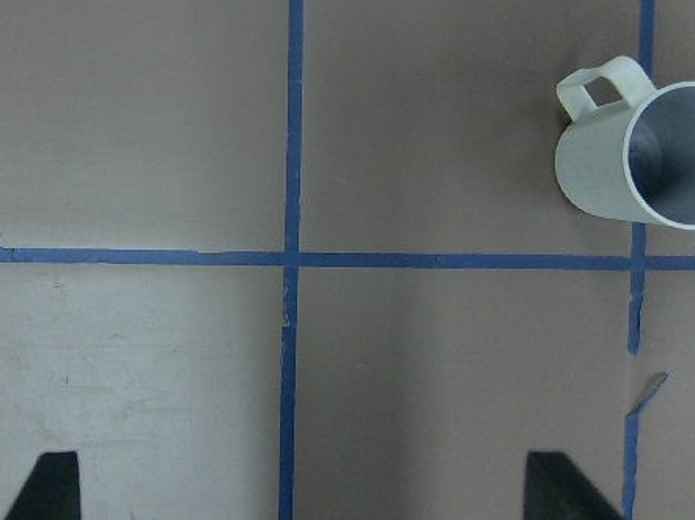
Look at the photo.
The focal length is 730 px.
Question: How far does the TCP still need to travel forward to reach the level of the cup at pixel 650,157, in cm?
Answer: The along-axis distance from the fingertips to the cup at pixel 650,157 works out to 35.1 cm.

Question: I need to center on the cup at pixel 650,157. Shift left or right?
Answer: Compared with the jaws, the cup at pixel 650,157 is off to the right.

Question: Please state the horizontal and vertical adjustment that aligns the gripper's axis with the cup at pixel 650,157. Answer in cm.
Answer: Aligning the claw with the cup at pixel 650,157 in the end effector's frame takes 26.7 cm to the right and 5.3 cm up.

